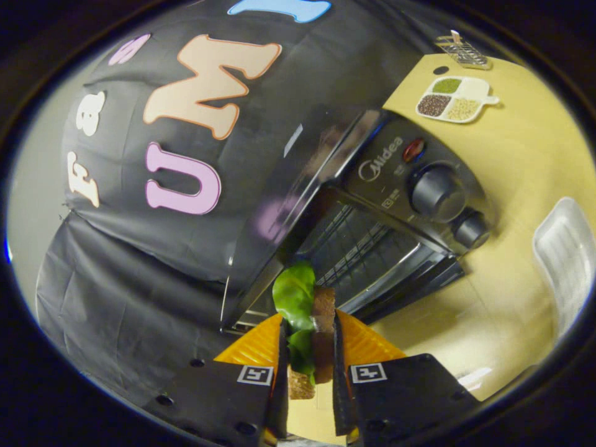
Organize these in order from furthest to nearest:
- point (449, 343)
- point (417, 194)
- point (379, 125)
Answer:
point (449, 343) > point (417, 194) > point (379, 125)

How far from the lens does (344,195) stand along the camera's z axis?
10.0 cm

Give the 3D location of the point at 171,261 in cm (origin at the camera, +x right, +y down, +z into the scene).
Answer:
(-61.9, 19.9, 83.5)

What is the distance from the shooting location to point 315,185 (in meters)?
0.10

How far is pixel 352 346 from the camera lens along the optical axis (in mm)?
83

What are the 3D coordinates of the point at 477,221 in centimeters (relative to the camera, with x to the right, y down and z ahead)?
(14.6, -0.4, 11.9)

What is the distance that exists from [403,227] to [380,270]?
0.555 feet

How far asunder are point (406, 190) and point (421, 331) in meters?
0.21

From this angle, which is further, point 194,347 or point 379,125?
point 194,347

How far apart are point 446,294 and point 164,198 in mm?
844

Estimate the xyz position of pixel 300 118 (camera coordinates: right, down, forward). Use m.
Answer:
(0.003, -0.330, 0.491)

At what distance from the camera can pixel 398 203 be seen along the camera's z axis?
4.19 inches

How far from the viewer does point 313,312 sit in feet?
0.39

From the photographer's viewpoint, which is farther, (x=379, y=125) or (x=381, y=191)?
(x=381, y=191)

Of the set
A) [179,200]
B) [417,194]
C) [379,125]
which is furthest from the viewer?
[179,200]

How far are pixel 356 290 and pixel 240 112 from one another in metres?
0.56

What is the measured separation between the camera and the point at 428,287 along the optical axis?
192 mm

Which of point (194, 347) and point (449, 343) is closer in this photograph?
point (449, 343)

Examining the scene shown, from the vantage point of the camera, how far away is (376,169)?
0.302 ft

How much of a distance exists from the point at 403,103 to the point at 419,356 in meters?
0.54

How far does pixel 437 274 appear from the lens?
18.6cm

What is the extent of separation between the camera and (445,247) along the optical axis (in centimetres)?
15.1

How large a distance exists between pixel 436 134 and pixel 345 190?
1.014 feet
